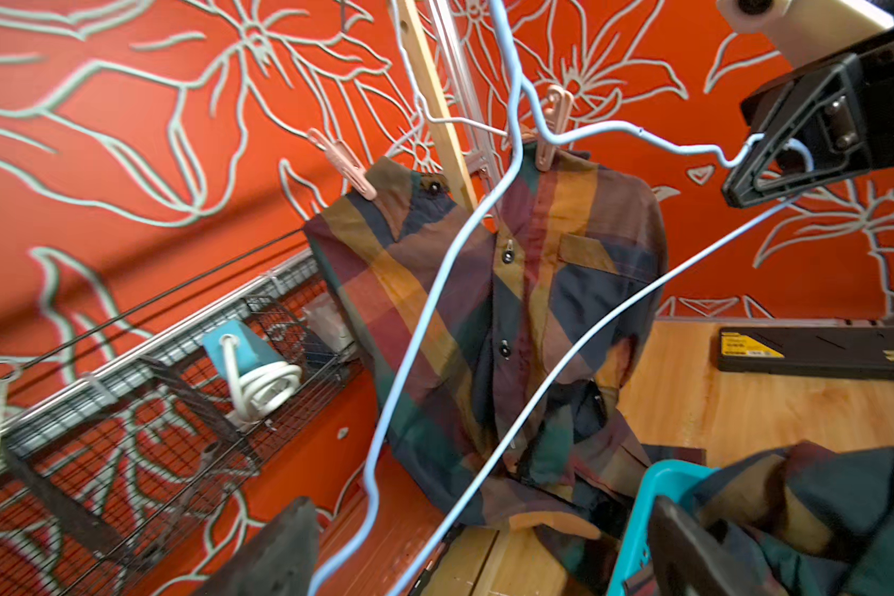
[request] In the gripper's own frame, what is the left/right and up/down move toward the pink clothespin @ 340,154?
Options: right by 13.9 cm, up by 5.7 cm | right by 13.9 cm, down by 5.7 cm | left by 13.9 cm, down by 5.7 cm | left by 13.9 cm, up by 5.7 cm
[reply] left by 13.9 cm, up by 5.7 cm
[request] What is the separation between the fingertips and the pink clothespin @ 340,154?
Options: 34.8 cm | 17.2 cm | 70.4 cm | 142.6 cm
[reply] 34.8 cm
